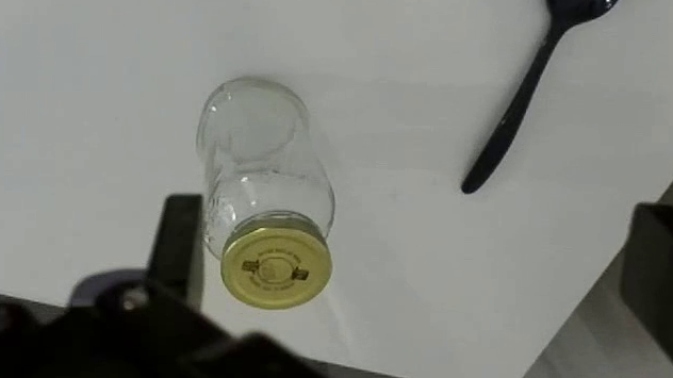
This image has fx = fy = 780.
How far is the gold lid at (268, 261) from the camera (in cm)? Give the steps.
Actual size ≈ 6.3 cm
Endpoints: (222, 261), (330, 261)
Size in the image = 330 − 222 = 108 px
Depth = focal length × actual size / size in the image = 780 × 6.3 / 108 = 45.5 cm
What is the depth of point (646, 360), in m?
0.93
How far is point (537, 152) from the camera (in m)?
0.66
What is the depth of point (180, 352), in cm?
9.9
